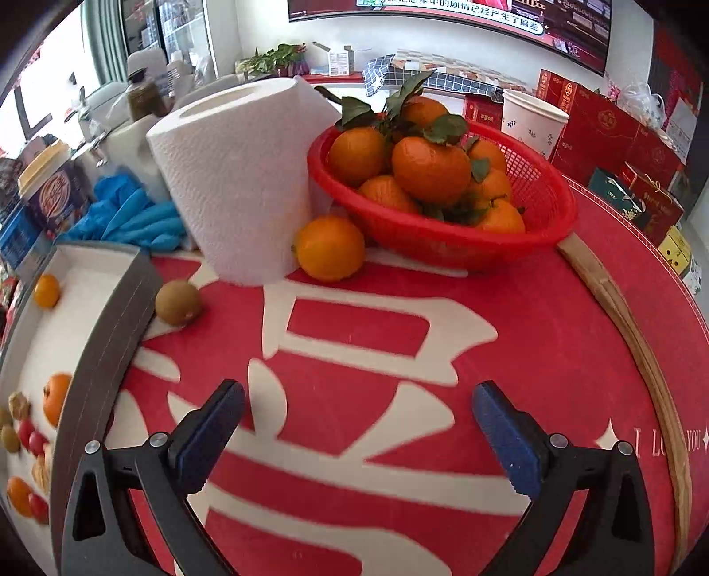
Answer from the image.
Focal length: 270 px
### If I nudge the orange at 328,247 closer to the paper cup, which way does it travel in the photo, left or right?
right

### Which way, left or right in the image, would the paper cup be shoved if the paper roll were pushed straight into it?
right

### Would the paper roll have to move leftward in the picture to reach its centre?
no

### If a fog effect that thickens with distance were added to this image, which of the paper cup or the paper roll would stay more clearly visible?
the paper roll

